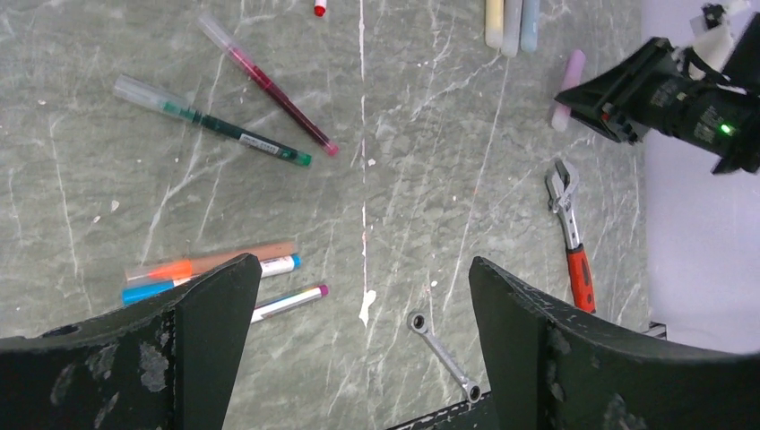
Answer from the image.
> Which side would I find the green pen at (x=211, y=120) on relative to my fingers, left or right?
left
> Say how far the tool tip is from the dark red pen at (x=269, y=86). Report lengths in mm. Digits only.
211
> Would the hand remain short of the green pen at (x=211, y=120) following a 80 mm forward move along its axis?
yes
